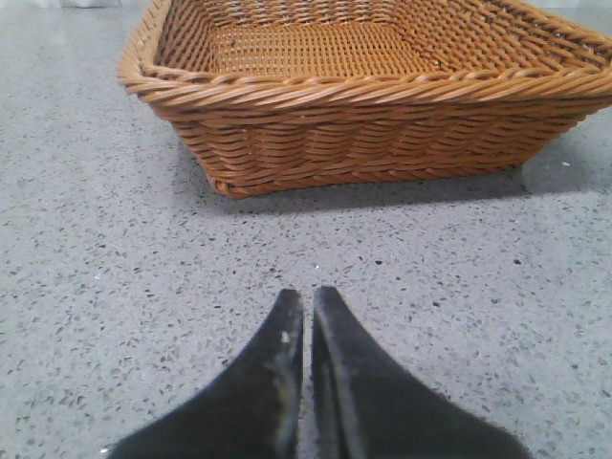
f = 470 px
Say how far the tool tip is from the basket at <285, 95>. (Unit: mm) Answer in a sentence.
The basket at <285, 95> is located 100 mm from the end effector's fingertips.
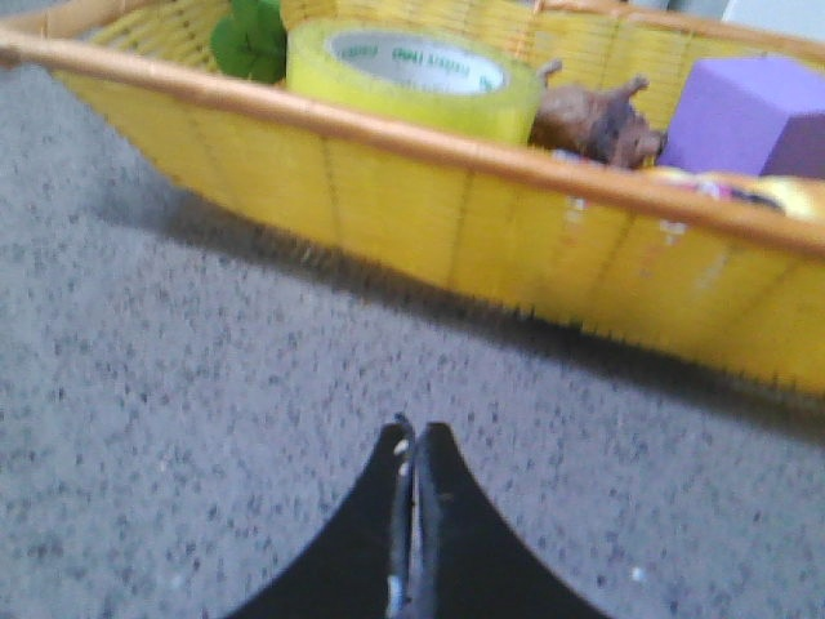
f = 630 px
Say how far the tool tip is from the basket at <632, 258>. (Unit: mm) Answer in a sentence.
The basket at <632, 258> is located 97 mm from the end effector's fingertips.
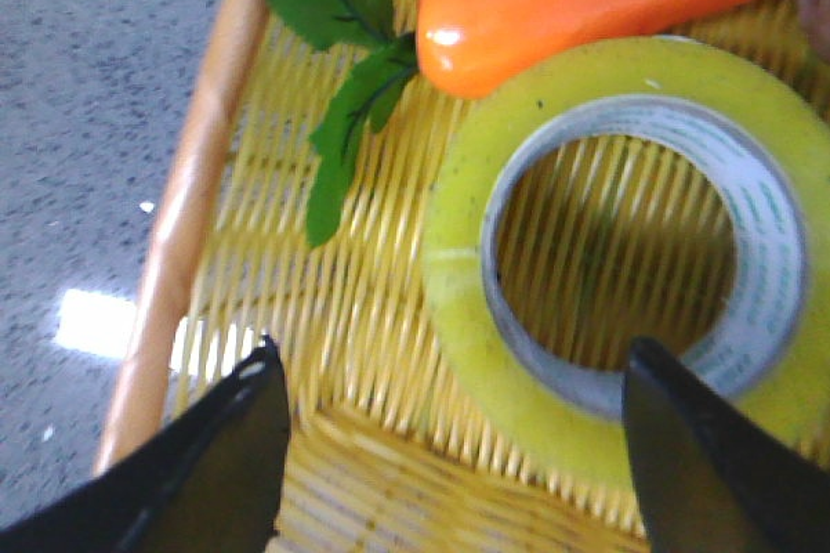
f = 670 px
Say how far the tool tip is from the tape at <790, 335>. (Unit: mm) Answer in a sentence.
The tape at <790, 335> is located 104 mm from the end effector's fingertips.
